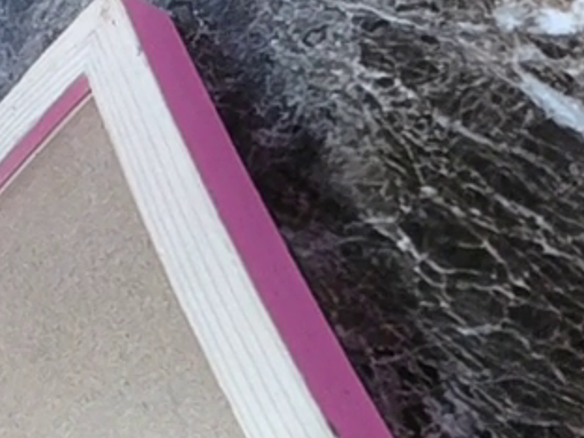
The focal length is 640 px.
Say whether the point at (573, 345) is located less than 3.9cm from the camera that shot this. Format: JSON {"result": false}
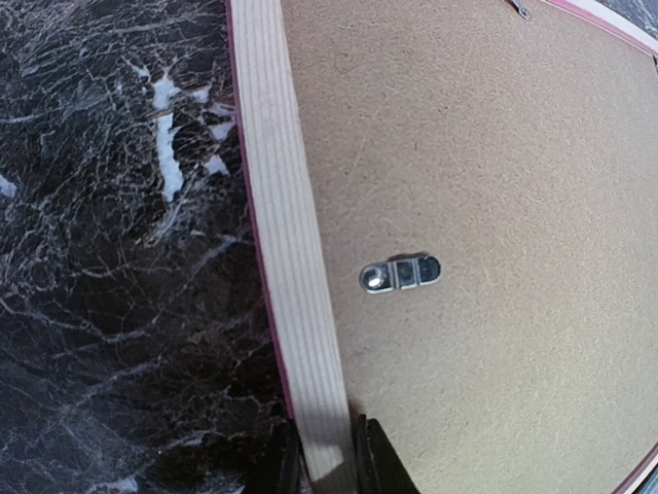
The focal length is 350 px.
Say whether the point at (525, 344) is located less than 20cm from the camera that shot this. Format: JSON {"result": true}
